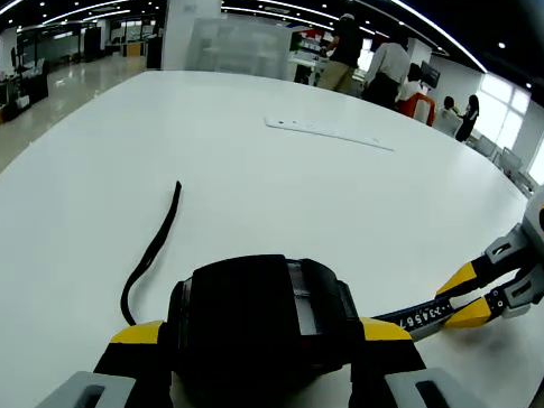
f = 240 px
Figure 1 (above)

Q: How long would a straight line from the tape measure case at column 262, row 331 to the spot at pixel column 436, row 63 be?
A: roughly 785.2 cm
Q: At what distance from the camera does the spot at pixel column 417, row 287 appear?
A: roughly 18.8 cm
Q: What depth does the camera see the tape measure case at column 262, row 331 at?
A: roughly 6.5 cm
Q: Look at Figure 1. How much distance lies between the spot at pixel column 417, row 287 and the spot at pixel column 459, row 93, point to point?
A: roughly 668.9 cm
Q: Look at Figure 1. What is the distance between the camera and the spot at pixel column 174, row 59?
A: roughly 324.8 cm
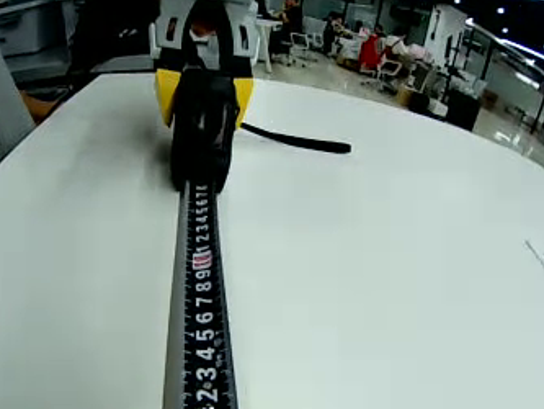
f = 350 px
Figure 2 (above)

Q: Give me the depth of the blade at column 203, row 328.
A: roughly 14.8 cm
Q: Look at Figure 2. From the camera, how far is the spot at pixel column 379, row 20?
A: roughly 543.4 cm
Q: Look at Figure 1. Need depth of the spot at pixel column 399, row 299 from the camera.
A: roughly 17.6 cm
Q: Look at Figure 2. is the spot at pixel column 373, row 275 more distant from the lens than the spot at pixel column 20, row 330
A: yes
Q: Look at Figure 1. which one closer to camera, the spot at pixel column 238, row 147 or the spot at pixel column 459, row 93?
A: the spot at pixel column 238, row 147
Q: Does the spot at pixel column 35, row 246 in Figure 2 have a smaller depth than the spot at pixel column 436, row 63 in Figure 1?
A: yes
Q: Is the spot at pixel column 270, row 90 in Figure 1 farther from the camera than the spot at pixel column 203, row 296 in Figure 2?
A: yes
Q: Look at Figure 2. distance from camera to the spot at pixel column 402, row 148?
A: roughly 46.4 cm
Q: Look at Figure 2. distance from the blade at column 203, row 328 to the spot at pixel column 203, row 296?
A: roughly 2.0 cm
